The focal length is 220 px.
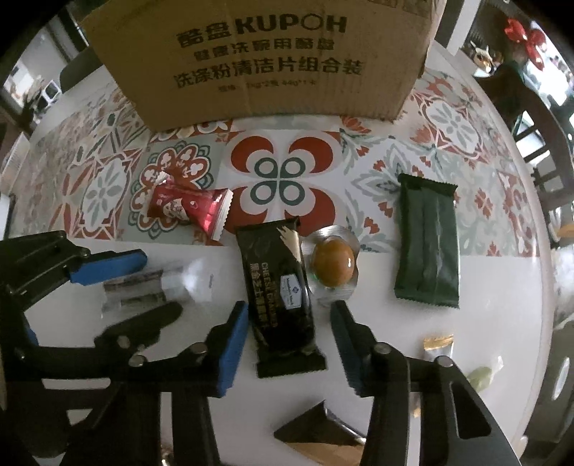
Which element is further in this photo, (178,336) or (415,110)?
(415,110)

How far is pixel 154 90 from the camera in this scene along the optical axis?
0.114 m

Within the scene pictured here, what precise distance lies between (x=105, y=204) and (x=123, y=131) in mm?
101

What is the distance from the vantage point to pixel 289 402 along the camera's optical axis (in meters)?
0.110

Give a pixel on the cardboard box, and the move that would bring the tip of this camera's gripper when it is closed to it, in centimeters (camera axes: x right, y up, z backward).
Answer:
[258, 60], offset (-2.2, 15.8, 2.4)

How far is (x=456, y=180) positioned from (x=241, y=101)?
7.49 inches

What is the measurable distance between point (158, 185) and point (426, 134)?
22.6 centimetres

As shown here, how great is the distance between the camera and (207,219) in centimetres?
12.9

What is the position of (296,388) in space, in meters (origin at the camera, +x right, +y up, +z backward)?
(0.003, -0.085, -0.113)

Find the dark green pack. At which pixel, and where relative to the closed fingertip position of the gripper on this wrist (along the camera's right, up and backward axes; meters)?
(427,247), offset (0.085, 0.036, 0.008)

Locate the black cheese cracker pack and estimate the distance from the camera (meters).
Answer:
[279,298], 0.116 meters

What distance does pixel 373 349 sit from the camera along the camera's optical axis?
0.242ft

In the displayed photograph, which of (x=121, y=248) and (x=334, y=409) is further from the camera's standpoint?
(x=121, y=248)

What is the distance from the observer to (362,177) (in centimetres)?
14.6

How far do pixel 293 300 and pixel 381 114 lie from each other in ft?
0.538

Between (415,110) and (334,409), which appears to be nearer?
(334,409)

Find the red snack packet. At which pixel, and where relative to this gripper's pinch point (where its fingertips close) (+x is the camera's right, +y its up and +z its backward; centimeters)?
(186, 208), offset (-6.5, 6.0, 0.5)

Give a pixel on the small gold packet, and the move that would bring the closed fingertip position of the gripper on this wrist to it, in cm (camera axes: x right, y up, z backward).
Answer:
[437,346], offset (9.4, -2.7, 2.1)

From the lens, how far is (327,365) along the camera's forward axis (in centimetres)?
11.6

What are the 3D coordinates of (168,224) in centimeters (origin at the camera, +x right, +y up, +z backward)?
(-8.9, 1.6, -14.3)

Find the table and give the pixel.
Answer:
(466,358)

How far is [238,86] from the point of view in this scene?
12.7 centimetres

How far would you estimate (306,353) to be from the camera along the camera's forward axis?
0.114 metres
